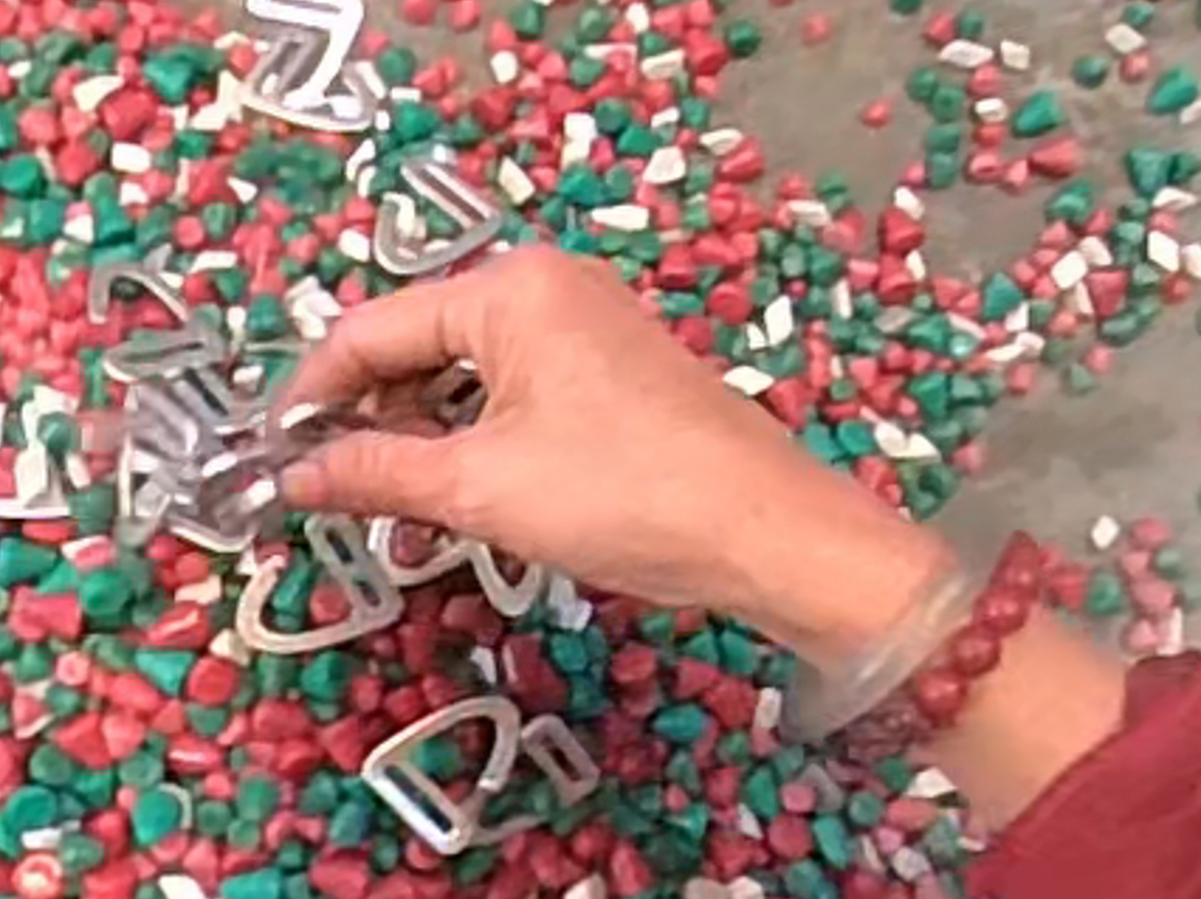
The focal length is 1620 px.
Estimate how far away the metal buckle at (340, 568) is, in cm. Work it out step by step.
Opposite edges: (238, 602), (404, 602)
Physical size ≈ 4.6 cm
Size in the image = 404 - 238 = 166 px
Depth = focal length * physical size / size in the image = 1620 * 4.6 / 166 = 44.9 cm
